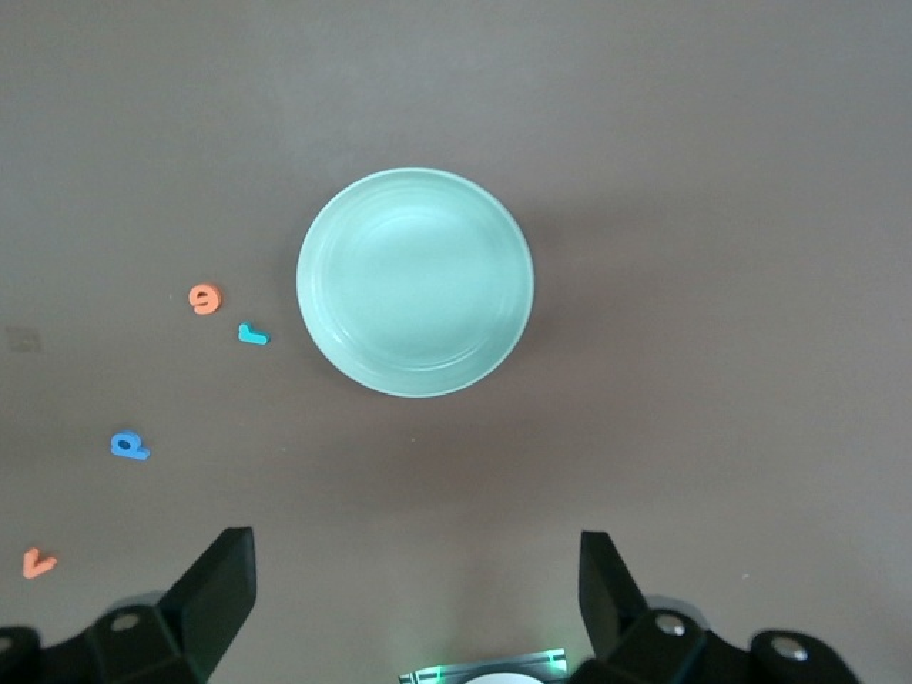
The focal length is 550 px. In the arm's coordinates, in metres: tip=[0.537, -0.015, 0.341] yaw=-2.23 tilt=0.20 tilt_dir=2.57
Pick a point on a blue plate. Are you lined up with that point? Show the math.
Blue plate: pixel (416, 278)
Going straight down, the gripper lands at: (436, 293)
Error right in the image: about -0.017 m
Error up in the image: about 0.014 m
Image right, in the arm's axes = (cos(yaw), sin(yaw)) = (cos(-2.23), sin(-2.23)) = (-0.612, -0.790)
Image up, in the arm's axes = (-sin(yaw), cos(yaw)) = (0.790, -0.612)
Move = error right * image right + error up * image up = -0.017 * (-0.612, -0.790) + 0.014 * (0.790, -0.612) = (0.021, 0.005) m
Goal = tip + move = (0.537, -0.015) + (0.021, 0.005) = (0.558, -0.010) m
Distance to move = sqrt(0.021^2 + 0.005^2) = 0.022 m
Lined up (within 0.02 m)? 0.022 >= 0.02, so no
